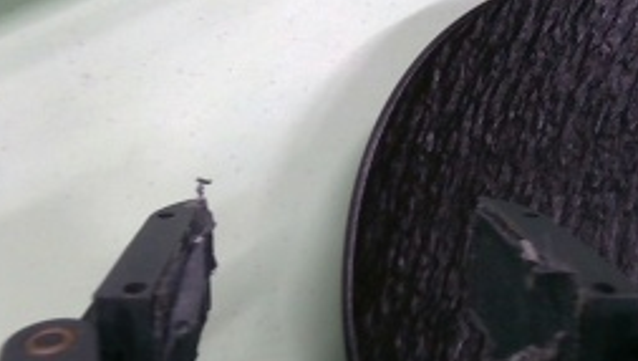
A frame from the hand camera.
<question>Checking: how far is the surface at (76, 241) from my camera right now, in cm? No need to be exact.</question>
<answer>14 centimeters</answer>
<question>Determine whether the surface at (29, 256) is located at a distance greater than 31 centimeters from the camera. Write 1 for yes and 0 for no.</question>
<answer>0</answer>
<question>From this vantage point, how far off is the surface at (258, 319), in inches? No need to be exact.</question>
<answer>6 inches</answer>
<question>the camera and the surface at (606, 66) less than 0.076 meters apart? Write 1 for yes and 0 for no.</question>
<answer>0</answer>
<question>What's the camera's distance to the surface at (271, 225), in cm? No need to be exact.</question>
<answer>15 centimeters</answer>
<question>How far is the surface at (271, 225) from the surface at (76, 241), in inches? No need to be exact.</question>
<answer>2 inches</answer>
